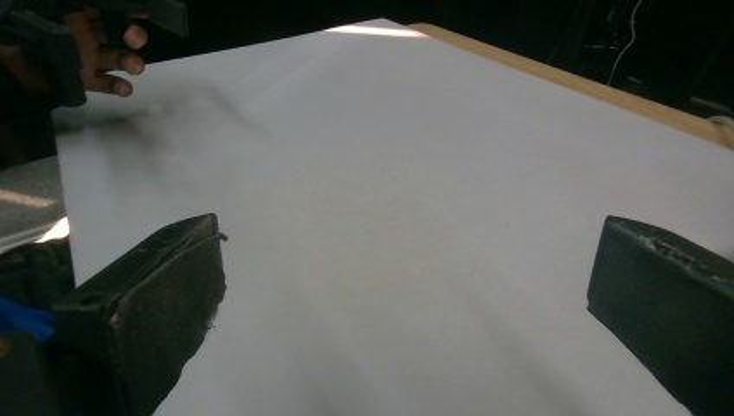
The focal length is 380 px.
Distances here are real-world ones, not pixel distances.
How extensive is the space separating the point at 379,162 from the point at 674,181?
0.795 ft

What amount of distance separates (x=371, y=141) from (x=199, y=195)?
0.157m

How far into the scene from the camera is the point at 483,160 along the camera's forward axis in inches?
12.94

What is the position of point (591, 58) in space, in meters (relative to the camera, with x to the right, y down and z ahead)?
(0.946, -0.629, 1.572)

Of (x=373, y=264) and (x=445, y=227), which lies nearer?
(x=373, y=264)

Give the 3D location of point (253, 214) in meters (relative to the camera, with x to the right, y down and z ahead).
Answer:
(-0.083, 0.005, 0.278)

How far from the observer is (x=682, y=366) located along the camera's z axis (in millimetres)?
67

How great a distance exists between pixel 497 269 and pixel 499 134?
0.172 metres

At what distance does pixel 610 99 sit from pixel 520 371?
410 mm

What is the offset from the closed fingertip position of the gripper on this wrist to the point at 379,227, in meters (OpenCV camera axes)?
(0.001, 0.008, 0.154)

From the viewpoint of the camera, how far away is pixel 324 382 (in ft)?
0.607

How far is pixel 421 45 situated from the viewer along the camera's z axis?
550mm

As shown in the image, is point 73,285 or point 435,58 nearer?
point 73,285

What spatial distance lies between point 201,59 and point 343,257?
0.412 metres

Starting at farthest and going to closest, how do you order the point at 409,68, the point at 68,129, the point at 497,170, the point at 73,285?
the point at 409,68 > the point at 68,129 > the point at 497,170 > the point at 73,285

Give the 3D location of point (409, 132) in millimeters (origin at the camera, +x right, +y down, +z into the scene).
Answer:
(42, -72, 365)

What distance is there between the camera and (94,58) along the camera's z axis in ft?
1.120

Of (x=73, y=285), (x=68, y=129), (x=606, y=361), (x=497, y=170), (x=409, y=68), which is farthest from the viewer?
(x=409, y=68)

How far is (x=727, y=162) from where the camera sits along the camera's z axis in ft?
1.069

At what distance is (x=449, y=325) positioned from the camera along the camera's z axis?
20.8cm

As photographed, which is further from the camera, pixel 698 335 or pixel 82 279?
pixel 82 279

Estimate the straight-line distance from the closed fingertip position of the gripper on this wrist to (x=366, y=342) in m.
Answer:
0.110

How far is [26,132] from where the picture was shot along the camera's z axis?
0.354 m

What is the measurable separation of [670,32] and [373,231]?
1.852m

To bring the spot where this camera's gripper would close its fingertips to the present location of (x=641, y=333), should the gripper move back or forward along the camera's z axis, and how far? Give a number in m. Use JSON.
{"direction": "back", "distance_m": 0.037}

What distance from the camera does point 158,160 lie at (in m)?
0.330

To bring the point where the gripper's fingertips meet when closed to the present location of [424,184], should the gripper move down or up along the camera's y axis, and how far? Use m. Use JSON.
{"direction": "up", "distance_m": 0.025}
